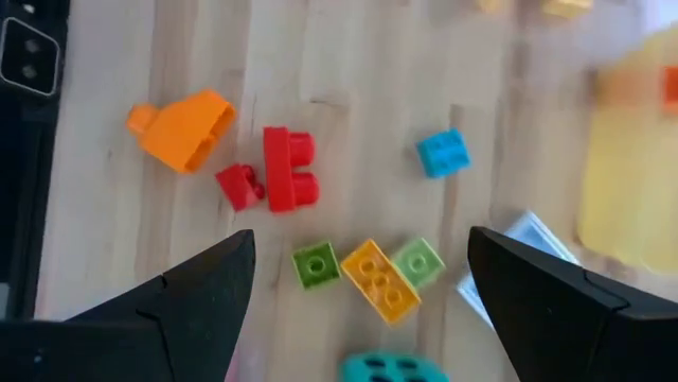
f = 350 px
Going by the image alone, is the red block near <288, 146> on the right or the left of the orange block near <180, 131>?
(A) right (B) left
A

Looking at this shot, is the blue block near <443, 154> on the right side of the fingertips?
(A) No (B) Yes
B

